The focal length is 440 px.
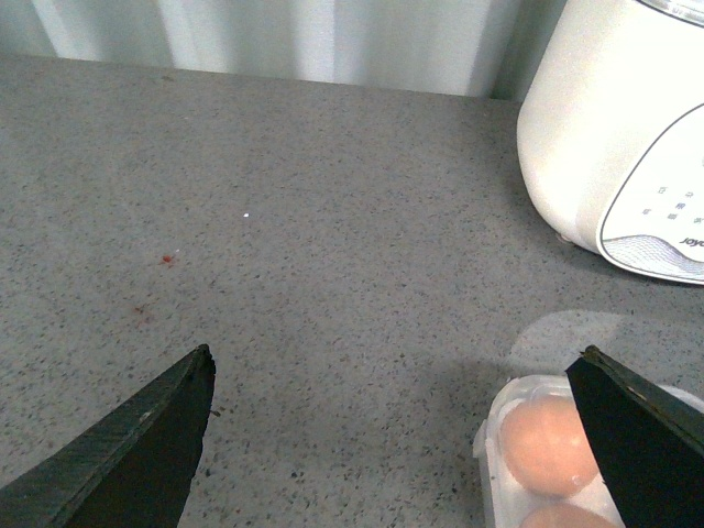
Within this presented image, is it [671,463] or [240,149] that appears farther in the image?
[240,149]

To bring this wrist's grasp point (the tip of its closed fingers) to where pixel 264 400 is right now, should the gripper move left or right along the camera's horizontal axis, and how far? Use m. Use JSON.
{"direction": "left", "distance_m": 0.058}

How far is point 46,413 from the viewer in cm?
23.5

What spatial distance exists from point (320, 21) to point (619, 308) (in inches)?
15.51

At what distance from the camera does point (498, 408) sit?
19.8 cm

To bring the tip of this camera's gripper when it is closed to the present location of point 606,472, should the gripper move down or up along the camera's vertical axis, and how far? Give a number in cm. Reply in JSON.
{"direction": "down", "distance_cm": 2.0}

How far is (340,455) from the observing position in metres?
0.229

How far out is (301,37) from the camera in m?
0.474

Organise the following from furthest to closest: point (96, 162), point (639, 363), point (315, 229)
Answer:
point (96, 162), point (315, 229), point (639, 363)

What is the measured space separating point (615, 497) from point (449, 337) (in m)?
0.196

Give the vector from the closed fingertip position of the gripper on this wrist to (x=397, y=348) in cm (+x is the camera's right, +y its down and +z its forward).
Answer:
(2.0, 2.7, 17.3)

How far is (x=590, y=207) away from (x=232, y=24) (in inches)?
16.01

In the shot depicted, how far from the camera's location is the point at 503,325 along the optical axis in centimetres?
29.1

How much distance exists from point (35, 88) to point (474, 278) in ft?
1.638

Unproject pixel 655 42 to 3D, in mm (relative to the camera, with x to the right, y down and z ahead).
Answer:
(161, -121, 231)

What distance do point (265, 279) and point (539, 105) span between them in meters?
0.245

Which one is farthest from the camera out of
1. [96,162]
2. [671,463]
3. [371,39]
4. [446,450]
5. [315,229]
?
[371,39]

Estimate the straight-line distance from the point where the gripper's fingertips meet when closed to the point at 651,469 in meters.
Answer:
0.053

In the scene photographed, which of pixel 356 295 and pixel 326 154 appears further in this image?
pixel 326 154

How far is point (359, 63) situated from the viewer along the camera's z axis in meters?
0.489

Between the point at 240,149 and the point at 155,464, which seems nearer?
the point at 155,464

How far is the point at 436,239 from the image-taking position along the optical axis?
0.344 metres

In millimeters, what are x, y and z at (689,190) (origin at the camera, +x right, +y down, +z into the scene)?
(195, -46, 252)

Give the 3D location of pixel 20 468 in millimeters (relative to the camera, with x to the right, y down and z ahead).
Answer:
(-165, 98, 216)

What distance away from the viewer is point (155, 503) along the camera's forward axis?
7.6 centimetres

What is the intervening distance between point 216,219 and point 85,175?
13.2cm

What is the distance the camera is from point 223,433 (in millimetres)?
233
